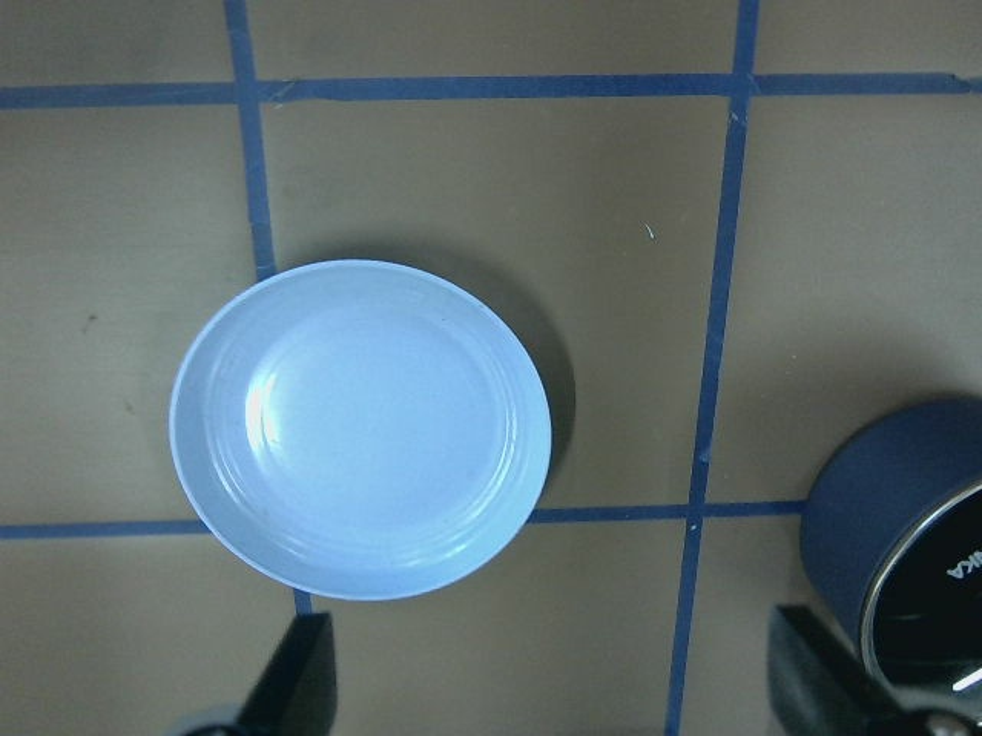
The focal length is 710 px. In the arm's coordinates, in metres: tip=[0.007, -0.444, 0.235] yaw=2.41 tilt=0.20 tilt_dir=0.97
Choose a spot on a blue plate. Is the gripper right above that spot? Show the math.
Blue plate: pixel (359, 413)
Spot straight below the gripper: (505, 354)
Offset right in the image ~ -0.082 m
Offset up in the image ~ -0.036 m
Image right, in the arm's axes = (cos(yaw), sin(yaw)) = (cos(2.41), sin(2.41)) = (-0.744, 0.668)
Image up, in the arm's axes = (-sin(yaw), cos(yaw)) = (-0.668, -0.744)
Move = offset right * image right + offset up * image up = -0.082 * (-0.744, 0.668) + (-0.036) * (-0.668, -0.744) = (0.085, -0.028) m
New position = tip + move = (0.007, -0.444) + (0.085, -0.028) = (0.092, -0.472) m
Distance to move = sqrt(0.085**2 + (-0.028)**2) = 0.089 m
Lined up (within 0.02 m)? 0.089 >= 0.02, so no
